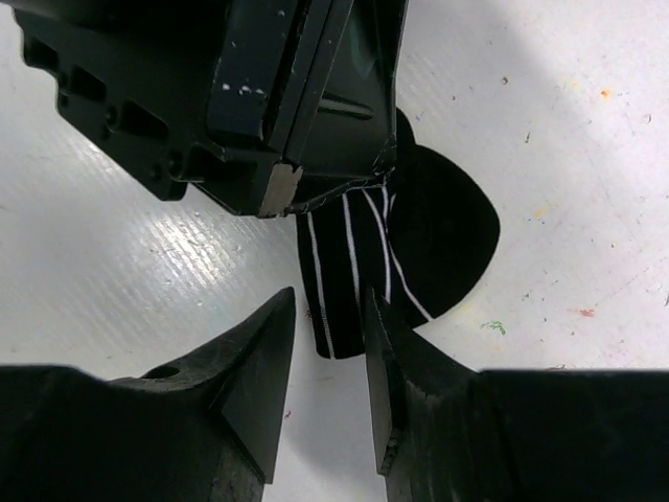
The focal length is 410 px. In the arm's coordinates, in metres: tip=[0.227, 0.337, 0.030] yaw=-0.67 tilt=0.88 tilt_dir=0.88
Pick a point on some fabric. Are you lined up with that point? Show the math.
Fabric: pixel (414, 237)
Spot straight below the gripper: (329, 295)
Offset right in the picture ≈ 0.034 m
Offset up in the picture ≈ 0.023 m
Picture right, in the arm's axes = (cos(yaw), sin(yaw)) = (cos(-0.67), sin(-0.67)) = (0.784, -0.621)
Picture up, in the arm's axes = (-sin(yaw), cos(yaw)) = (0.621, 0.784)
Move = offset right × picture right + offset up × picture up = 0.034 × (0.784, -0.621) + 0.023 × (0.621, 0.784) = (0.041, -0.003) m
New position = tip + move = (0.227, 0.337) + (0.041, -0.003) = (0.268, 0.334) m
Distance to move = √(0.041² + (-0.003)²) = 0.041 m
Lined up (within 0.02 m)? 0.041 ≥ 0.02, so no
